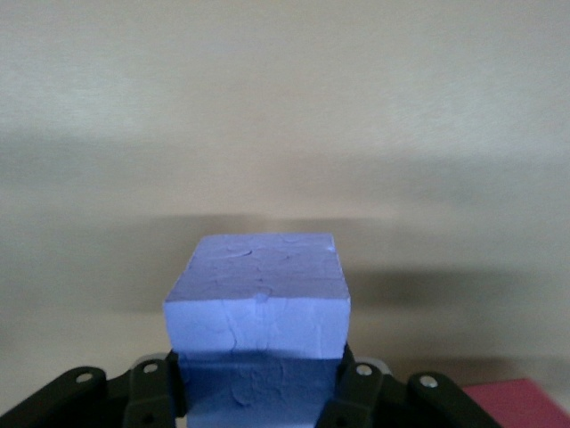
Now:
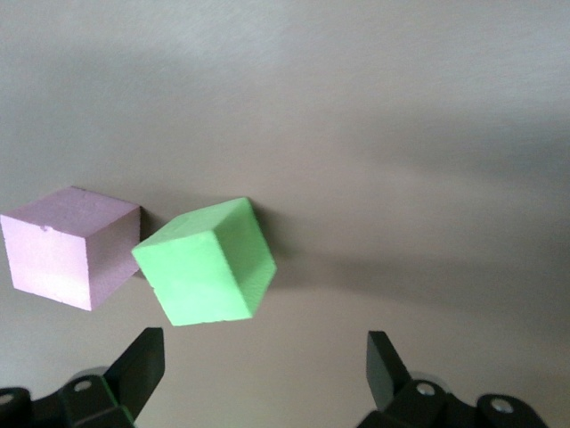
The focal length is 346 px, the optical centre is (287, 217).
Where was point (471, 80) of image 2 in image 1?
[39, 232]
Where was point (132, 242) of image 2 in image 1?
out of view
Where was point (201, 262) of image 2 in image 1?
out of view
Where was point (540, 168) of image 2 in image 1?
[125, 291]
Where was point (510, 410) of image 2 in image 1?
on the gripper
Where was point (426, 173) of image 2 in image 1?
[35, 309]
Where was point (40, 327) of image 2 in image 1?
out of view
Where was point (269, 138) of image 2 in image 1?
out of view
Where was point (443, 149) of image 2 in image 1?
[41, 288]
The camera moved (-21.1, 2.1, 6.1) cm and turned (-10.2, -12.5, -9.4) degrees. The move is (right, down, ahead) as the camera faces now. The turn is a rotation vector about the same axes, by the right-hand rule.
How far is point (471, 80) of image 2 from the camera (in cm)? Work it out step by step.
Same point in image 1: (39, 232)
Lens distortion: small
With the camera's turn undone = (39, 232) rotated by (10.2, 12.5, 9.4) degrees = (142, 141)
Shift in x = 142 − 471 = -329 px
Pixels from centre = 142 − 287 = -145 px
Depth = (focal length × move right − pixels from centre × move ahead) ÷ shift = (346 × (-21.1) − (-145) × 6.1) ÷ (-329) = (-7300.6 − (-884.5)) ÷ (-329) = -6416.1 ÷ (-329) = 19.5 cm
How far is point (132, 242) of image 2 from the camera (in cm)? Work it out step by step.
Same point in image 1: out of view, so can't triangulate
Estimated depth ≈ 26.7 cm
